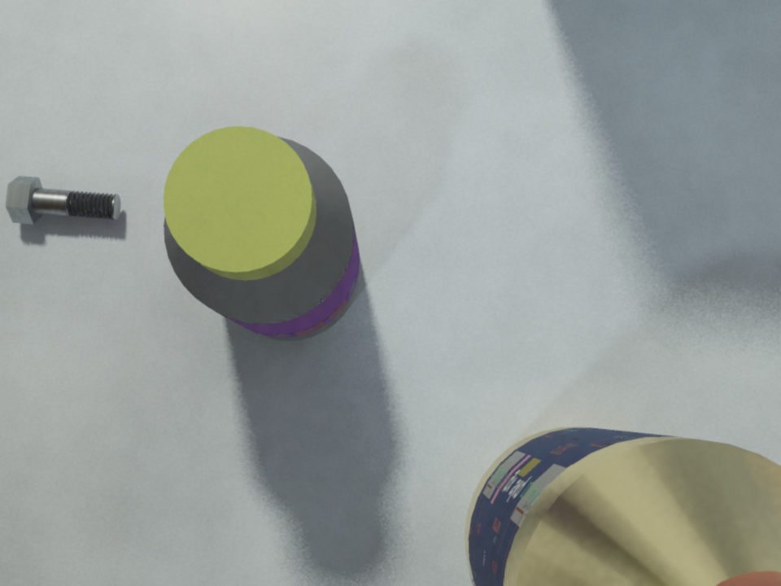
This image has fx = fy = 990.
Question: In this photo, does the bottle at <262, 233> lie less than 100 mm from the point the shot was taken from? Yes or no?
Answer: No

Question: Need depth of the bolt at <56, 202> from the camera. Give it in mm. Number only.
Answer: 294

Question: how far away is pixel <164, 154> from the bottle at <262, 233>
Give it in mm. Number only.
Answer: 120

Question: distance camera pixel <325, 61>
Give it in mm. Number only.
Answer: 309

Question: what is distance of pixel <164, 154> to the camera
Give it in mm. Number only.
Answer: 306

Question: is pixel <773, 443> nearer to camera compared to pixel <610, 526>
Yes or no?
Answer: No

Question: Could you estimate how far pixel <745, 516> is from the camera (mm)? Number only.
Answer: 163

